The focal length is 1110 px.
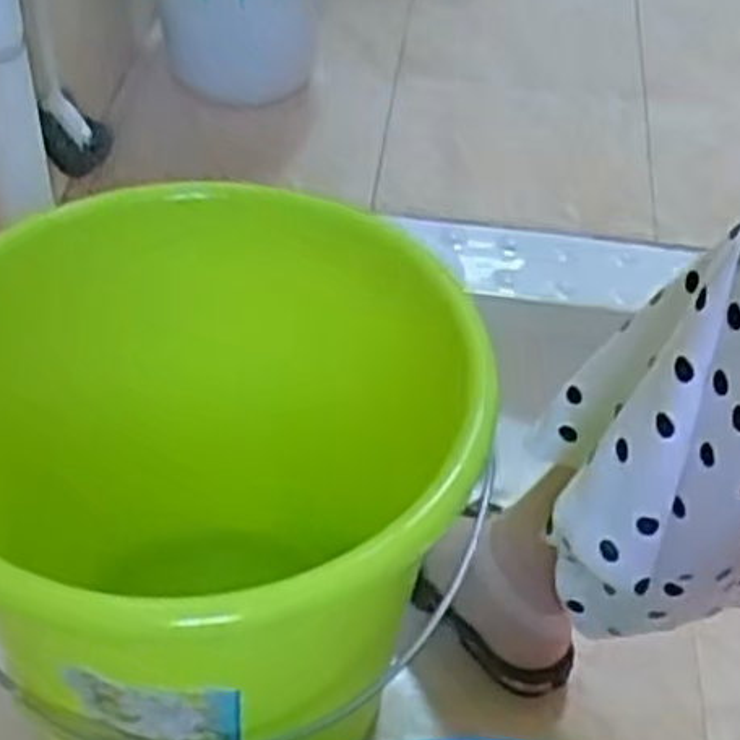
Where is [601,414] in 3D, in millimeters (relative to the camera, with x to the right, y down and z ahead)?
(127, 24, 618)

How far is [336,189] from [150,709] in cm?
82.0

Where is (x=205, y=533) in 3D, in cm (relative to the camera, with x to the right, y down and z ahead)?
(-11.4, 11.2, 76.9)

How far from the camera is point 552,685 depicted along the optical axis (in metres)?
0.780

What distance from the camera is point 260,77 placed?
1.239m

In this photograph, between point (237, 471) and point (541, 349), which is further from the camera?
point (541, 349)

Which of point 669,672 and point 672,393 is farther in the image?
point 669,672

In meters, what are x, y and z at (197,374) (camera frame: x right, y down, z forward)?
(-0.109, 0.002, 0.695)

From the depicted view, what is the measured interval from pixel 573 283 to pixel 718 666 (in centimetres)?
45.1

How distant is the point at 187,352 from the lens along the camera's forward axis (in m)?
0.685

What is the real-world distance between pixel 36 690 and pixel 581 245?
0.749 meters

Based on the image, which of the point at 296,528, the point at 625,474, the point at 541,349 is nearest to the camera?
the point at 625,474

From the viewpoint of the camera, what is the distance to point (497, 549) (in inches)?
29.13

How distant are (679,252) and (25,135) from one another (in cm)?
66.4

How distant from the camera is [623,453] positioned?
0.551 meters

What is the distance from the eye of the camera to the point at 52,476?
735mm

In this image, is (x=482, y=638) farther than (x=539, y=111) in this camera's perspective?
No

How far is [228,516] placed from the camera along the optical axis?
0.759 metres

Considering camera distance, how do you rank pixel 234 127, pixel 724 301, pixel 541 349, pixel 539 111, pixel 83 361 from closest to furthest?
pixel 724 301 → pixel 83 361 → pixel 541 349 → pixel 234 127 → pixel 539 111

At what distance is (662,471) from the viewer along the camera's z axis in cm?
53.7

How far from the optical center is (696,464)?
0.527m

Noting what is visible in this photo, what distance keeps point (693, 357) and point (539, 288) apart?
0.626 m

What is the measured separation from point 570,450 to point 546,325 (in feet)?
1.561
